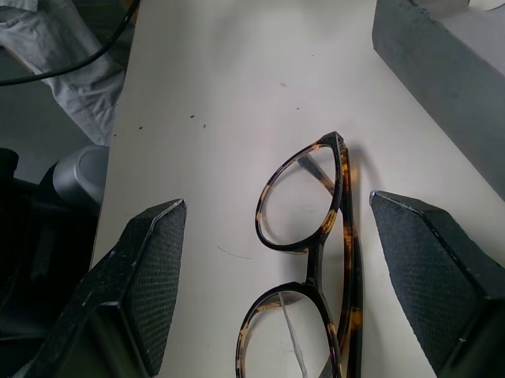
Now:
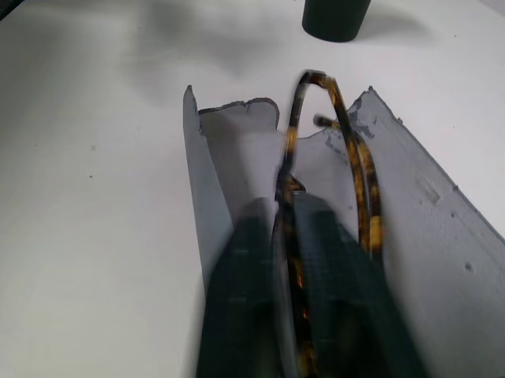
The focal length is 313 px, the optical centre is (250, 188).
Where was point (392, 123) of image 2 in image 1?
out of view
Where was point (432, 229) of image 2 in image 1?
out of view
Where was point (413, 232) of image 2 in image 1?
out of view
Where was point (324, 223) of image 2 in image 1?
on the gripper
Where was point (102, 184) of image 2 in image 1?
[315, 113]
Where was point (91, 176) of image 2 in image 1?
[299, 110]
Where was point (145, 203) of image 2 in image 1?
[366, 117]
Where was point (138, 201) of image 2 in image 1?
[358, 117]
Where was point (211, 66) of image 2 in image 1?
out of view
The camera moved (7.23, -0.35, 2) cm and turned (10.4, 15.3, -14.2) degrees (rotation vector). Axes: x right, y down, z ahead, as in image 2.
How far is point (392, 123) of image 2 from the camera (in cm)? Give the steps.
Match in image 1: out of view, so can't triangulate
Depth by eye: about 16.6 cm
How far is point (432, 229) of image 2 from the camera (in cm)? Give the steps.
Match in image 1: out of view, so can't triangulate
Depth by eye: about 13.4 cm
